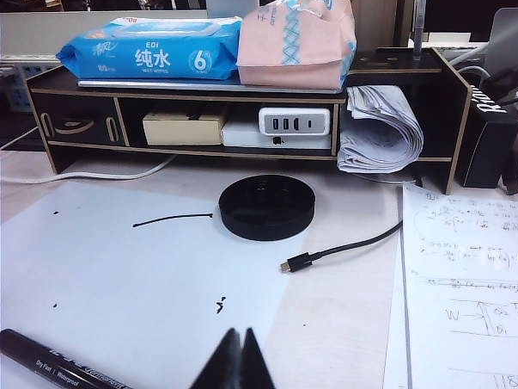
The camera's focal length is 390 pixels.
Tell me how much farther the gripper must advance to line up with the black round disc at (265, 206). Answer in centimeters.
roughly 26.5 centimeters
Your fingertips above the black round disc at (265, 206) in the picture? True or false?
false
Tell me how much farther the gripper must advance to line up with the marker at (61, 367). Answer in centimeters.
roughly 8.3 centimeters
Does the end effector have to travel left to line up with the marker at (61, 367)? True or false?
true
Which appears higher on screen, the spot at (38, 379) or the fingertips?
the fingertips
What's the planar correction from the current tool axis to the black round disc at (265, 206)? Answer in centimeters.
left 1.1 centimeters / down 15.0 centimeters
